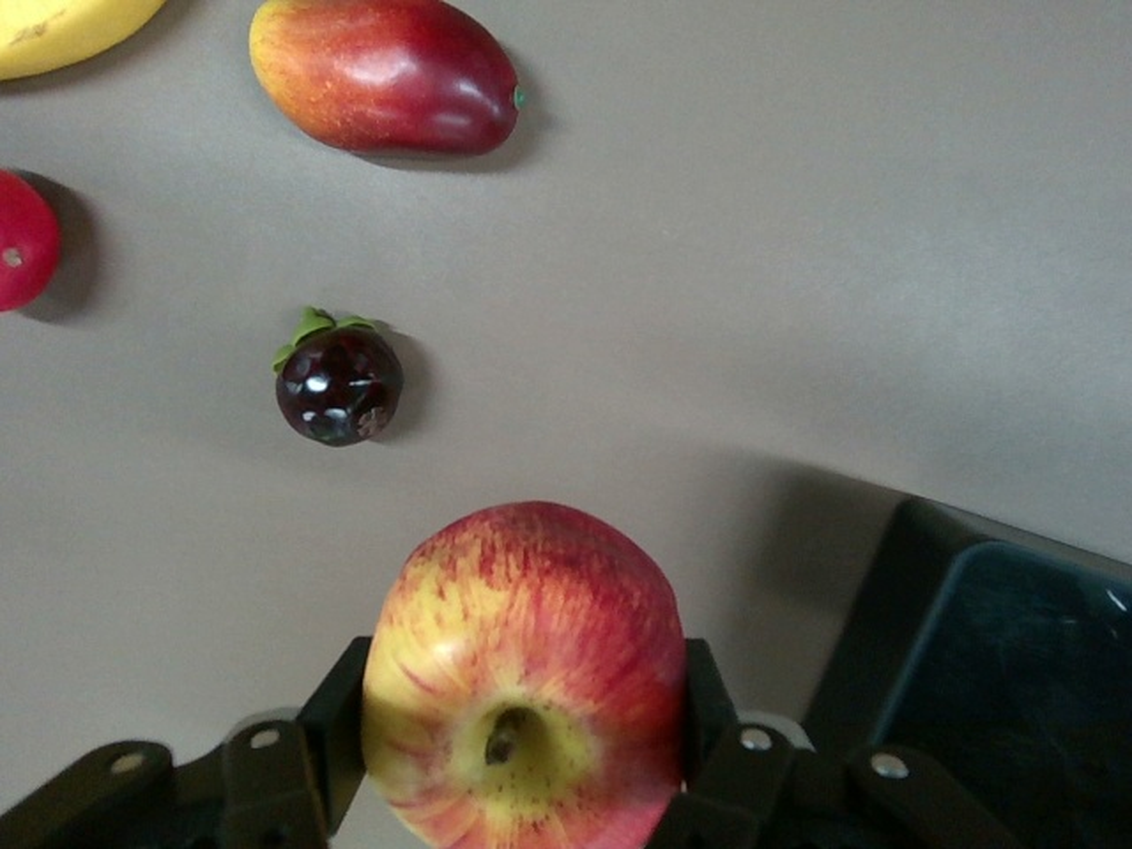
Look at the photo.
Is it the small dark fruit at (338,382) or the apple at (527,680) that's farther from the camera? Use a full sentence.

In terms of distance to the camera, between the small dark fruit at (338,382) and the apple at (527,680) the larger belongs to the small dark fruit.

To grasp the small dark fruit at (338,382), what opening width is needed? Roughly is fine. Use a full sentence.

The small dark fruit at (338,382) is roughly 6 cm across.

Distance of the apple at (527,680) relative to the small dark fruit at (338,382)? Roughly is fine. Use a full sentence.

distance from the small dark fruit at (338,382) to the apple at (527,680) is roughly 23 cm

